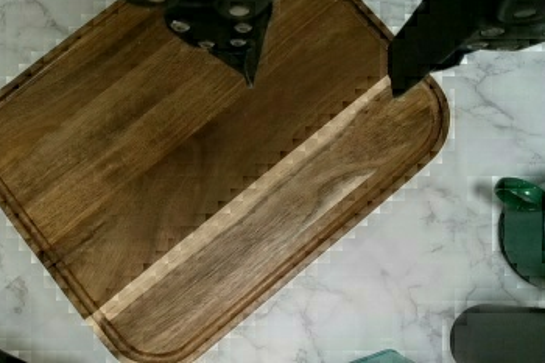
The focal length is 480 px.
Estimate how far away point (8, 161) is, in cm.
45.1
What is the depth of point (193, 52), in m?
0.47
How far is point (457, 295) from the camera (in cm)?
44.8
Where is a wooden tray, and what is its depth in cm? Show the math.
Position in the image: (206, 183)
Endpoints: (45, 265), (368, 7)
Apparent span = √((368 - 45)² + (265 - 7)²) = 413 px
Actual span ≈ 39.1 cm
Depth = focal length × actual span / apparent span = 480 × 39.1 / 413 = 45.4 cm
